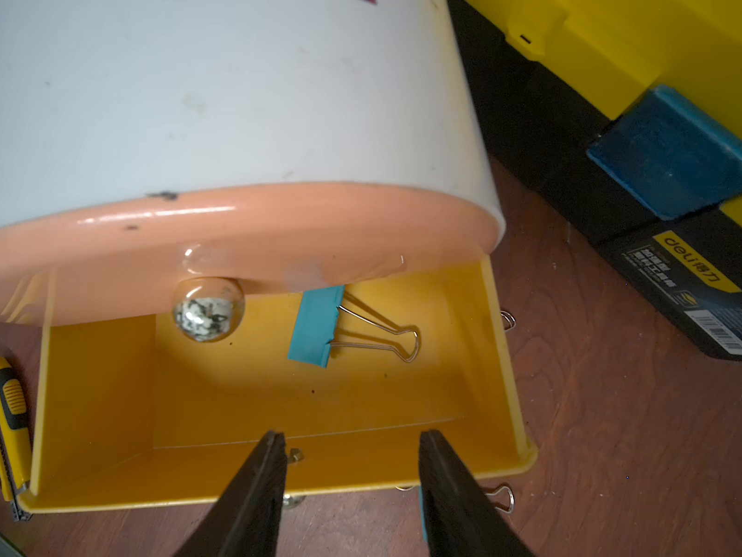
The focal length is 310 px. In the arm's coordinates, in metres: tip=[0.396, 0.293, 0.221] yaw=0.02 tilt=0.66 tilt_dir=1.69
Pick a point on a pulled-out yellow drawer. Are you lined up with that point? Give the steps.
Pulled-out yellow drawer: at (92, 394)
Where the gripper would land if it went straight down: (369, 393)
Gap right in the image ≈ -0.150 m
Gap up in the image ≈ 0.003 m
Image right, in the arm's axes = (cos(yaw), sin(yaw)) = (cos(0.02), sin(0.02)) = (1.000, 0.020)
Image up, in the arm's axes = (-sin(yaw), cos(yaw)) = (-0.020, 1.000)
Move = gap right × image right + gap up × image up = -0.150 × (1.000, 0.020) + 0.003 × (-0.020, 1.000) = (-0.150, 0.000) m
Target = tip + move = (0.396, 0.293) + (-0.150, 0.000) = (0.246, 0.293) m
Distance to move = √((-0.150)² + 0.000²) = 0.150 m
Lined up (within 0.02 m)? 0.150 ≥ 0.02, so no
